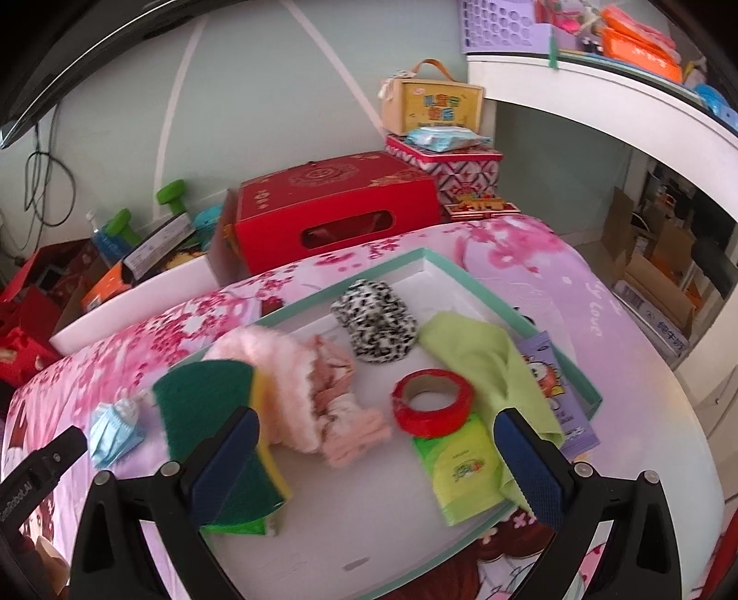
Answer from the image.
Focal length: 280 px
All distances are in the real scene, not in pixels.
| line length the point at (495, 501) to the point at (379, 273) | 9 inches |
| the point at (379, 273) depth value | 11 inches |
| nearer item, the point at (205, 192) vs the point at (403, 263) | the point at (403, 263) |
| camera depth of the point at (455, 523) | 5 inches |
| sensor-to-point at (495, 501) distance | 5 inches |
